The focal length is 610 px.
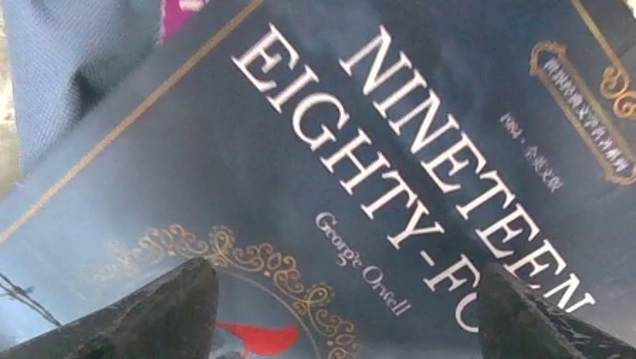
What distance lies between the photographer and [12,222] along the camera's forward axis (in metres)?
0.16

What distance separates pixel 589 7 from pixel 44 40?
0.508ft

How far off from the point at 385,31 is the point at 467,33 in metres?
0.02

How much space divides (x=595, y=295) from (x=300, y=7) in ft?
0.33

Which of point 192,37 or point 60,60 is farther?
point 60,60

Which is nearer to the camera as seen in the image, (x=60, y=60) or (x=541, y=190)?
(x=541, y=190)

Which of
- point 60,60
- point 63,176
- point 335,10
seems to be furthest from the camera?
point 60,60

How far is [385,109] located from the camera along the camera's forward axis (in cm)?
13.9

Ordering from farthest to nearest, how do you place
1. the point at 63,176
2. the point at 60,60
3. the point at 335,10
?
the point at 60,60 → the point at 63,176 → the point at 335,10

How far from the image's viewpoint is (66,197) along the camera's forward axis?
15.7 cm

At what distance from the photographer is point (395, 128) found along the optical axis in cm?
14.1

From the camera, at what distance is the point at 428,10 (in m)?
0.13

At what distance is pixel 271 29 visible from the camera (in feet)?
0.45

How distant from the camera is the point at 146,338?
107mm

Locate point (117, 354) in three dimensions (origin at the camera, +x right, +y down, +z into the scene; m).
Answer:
(-0.030, 0.027, 0.095)

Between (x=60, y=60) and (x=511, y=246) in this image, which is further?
(x=60, y=60)

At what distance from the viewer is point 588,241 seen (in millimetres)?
144

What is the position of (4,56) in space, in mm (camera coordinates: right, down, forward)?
(-103, -41, 211)

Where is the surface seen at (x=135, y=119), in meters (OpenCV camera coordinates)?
(-0.042, -0.014, 0.148)

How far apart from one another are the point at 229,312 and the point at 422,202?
5.9 centimetres

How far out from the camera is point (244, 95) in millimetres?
143

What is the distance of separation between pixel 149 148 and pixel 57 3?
7.3 centimetres

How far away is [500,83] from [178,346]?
0.09 m
